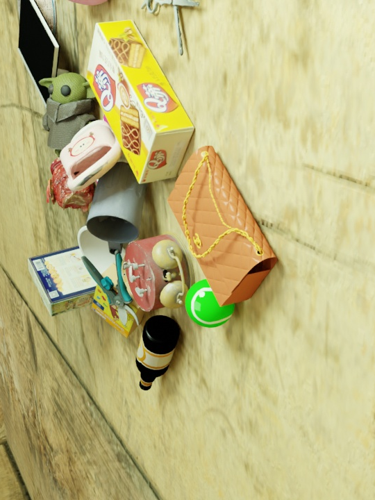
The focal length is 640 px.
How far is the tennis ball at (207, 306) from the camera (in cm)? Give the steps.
Edge pixels: (188, 290), (225, 323)
Real span ≈ 6.6 cm
Apparent span = √((225 − 188)² + (323 − 290)²) = 50 px
Distance = focal length × real span ÷ apparent span = 640 × 6.6 ÷ 50 = 84.5 cm
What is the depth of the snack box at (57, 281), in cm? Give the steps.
Edge pixels: (51, 252), (74, 308)
Real span ≈ 12.4 cm
Apparent span = √((74 − 51)² + (308 − 252)²) = 61 px
Distance = focal length × real span ÷ apparent span = 640 × 12.4 ÷ 61 = 130.1 cm
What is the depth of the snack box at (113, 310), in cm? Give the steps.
Edge pixels: (102, 274), (136, 327)
Real span ≈ 11.5 cm
Apparent span = √((136 − 102)² + (327 − 274)²) = 63 px
Distance = focal length × real span ÷ apparent span = 640 × 11.5 ÷ 63 = 116.8 cm
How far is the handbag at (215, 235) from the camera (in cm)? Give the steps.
Edge pixels: (184, 166), (254, 292)
Real span ≈ 18.1 cm
Apparent span = √((254 − 184)² + (292 − 166)²) = 144 px
Distance = focal length × real span ÷ apparent span = 640 × 18.1 ÷ 144 = 80.4 cm
